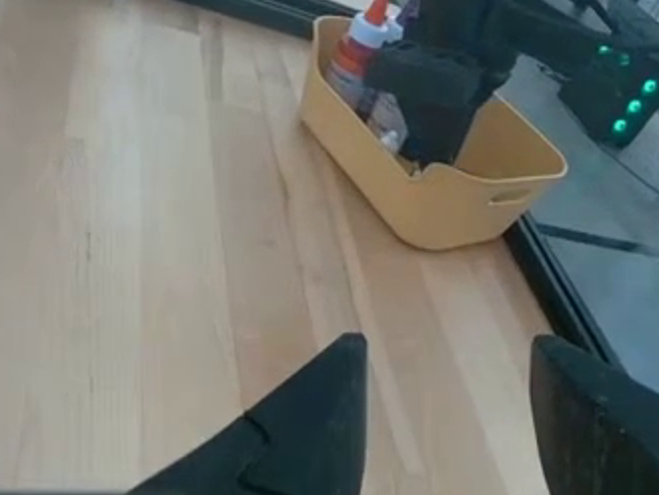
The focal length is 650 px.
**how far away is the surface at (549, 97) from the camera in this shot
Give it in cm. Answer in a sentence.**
From where the picture was taken, the surface at (549, 97) is about 354.8 centimetres away.

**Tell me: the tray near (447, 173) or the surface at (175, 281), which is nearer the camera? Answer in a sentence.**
Checking the tray near (447, 173) against the surface at (175, 281), the one with less depth is the surface at (175, 281).

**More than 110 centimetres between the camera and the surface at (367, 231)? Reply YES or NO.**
NO

